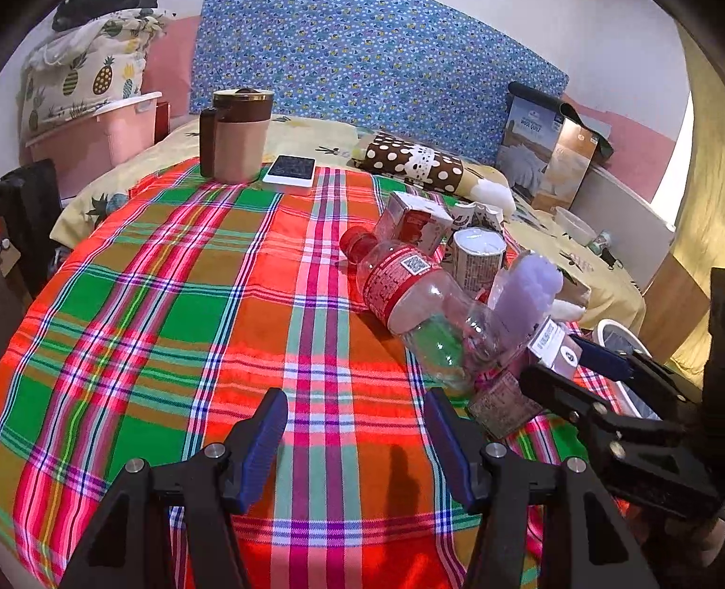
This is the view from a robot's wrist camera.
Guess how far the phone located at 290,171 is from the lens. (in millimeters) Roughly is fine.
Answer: approx. 402 millimeters
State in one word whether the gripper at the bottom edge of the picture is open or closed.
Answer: Open
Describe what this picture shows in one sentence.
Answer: A gripper faces a surface covered with a colourful plaid cloth holding a clear plastic bottle, a travel mug and other items, with a second dark mechanical arm at the right and a bed behind.
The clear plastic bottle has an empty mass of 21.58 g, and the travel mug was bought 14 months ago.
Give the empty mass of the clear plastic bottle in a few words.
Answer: 21.58 g
